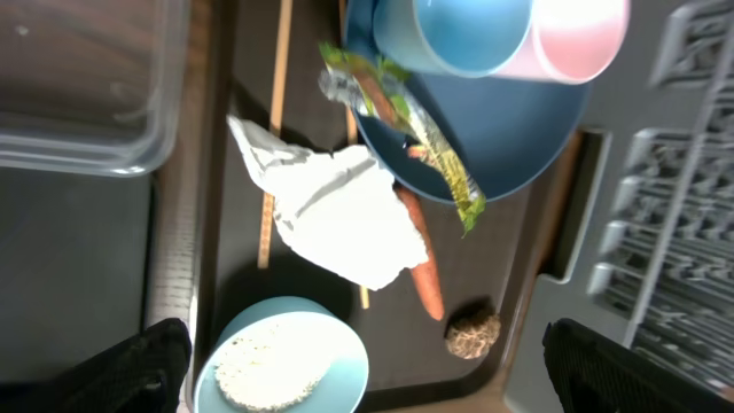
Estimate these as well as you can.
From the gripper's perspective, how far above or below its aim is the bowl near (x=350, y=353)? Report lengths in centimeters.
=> That's 15.9 centimetres down, gripper frame.
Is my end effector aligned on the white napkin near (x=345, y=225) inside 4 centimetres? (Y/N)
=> N
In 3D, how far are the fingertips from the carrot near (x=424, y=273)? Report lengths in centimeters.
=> Looks like 22.0 centimetres.
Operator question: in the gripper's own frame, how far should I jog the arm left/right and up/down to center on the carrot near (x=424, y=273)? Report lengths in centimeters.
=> The alignment correction needed for the carrot near (x=424, y=273) in gripper coordinates is 4.6 centimetres right and 11.3 centimetres down.
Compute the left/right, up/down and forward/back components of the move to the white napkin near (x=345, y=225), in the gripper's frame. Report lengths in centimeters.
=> It's 1.7 centimetres left, 6.0 centimetres down and 16.9 centimetres forward in the gripper's frame.
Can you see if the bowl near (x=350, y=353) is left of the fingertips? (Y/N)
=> Y
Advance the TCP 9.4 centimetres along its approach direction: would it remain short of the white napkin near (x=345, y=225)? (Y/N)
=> Y
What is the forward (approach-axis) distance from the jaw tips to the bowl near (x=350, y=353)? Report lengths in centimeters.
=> Around 14.0 centimetres forward.
